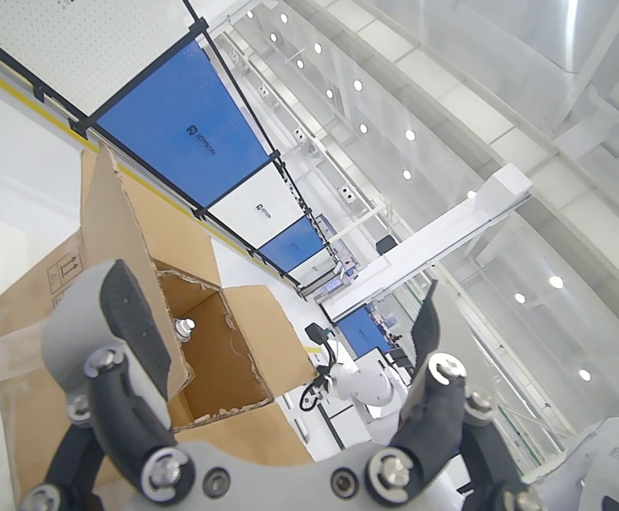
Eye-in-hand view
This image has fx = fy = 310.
- How far is the box at (x=224, y=340) away from pixel (x=560, y=181)?
- Best guess: 5.84 m.
- Need depth of the box at (x=224, y=340) from the camera.
- 0.56 m.
- Next: pixel (x=284, y=249) or pixel (x=210, y=123), which is closer to the camera?
- Looks like pixel (x=210, y=123).
- Camera-to-pixel (x=437, y=67) range?
- Approximately 5.35 m.
